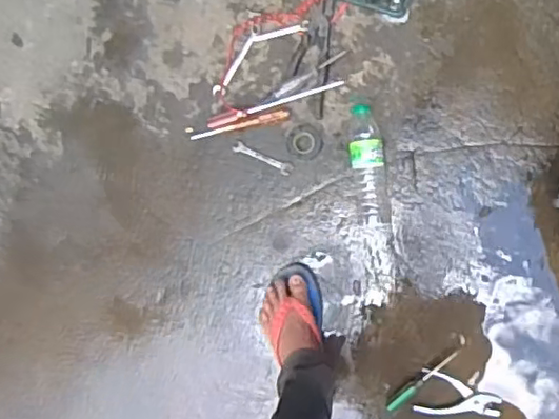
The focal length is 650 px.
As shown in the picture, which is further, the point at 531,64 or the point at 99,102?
the point at 99,102

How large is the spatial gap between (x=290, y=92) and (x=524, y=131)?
1.373 ft

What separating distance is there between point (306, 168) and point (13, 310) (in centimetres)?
63.4

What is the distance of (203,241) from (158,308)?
0.502ft

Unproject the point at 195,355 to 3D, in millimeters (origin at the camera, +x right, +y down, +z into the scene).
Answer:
(-158, 274, 1221)

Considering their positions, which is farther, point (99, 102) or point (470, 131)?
point (99, 102)

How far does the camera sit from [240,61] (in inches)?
47.91

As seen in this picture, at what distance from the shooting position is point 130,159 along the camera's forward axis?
4.078 feet

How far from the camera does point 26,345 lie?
1262 millimetres

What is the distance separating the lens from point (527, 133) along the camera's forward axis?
3.689 ft

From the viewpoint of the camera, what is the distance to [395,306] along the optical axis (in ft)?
3.813

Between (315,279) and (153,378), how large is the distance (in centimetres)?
36.2

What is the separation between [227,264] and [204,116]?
281 mm

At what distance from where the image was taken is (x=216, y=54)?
1.230 meters

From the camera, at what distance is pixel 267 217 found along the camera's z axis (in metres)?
1.204

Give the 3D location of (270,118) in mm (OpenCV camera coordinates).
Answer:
(-17, -167, 1188)

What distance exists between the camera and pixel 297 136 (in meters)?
1.187

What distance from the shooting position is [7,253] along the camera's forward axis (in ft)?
4.192

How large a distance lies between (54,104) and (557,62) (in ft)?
3.072

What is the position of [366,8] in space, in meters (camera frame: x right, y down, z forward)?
(0.157, -0.360, 1.163)
